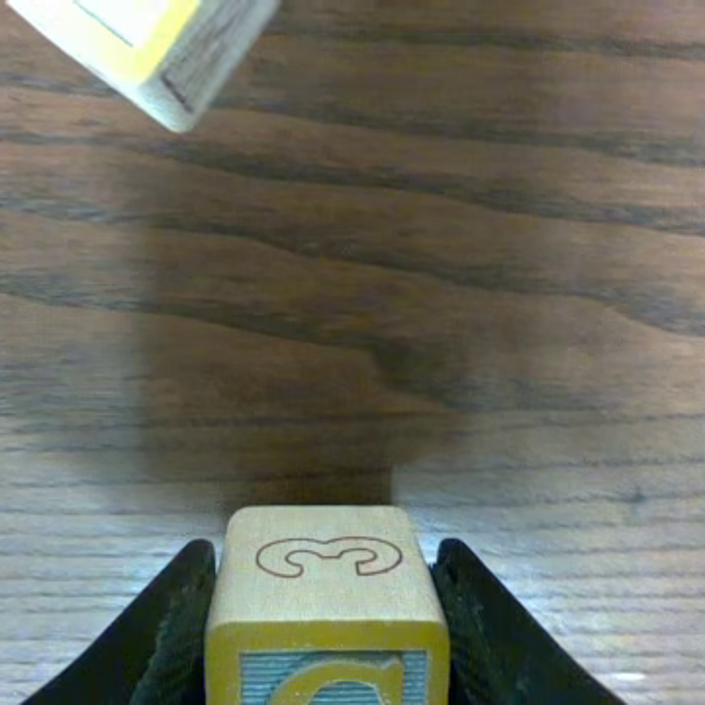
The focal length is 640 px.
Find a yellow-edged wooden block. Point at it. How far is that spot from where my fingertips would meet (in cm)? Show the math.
Where the fingertips would meet: pixel (309, 578), depth: about 9.5 cm
Yellow-edged wooden block: pixel (326, 623), depth: about 7.1 cm
Forward = object depth - fingertip depth = 7.1 - 9.5 = -2.4 cm
Right of the fingertips: about 0.2 cm
Down from the fingertips: about -0.3 cm
Straight-line distance = sqrt(forward^2 + right^2 + down^2) = sqrt((-2.4)^2 + 0.2^2 + (-0.3)^2) = 2.4 cm
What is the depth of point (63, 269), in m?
0.109
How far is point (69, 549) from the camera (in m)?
0.115
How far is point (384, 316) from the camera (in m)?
0.111
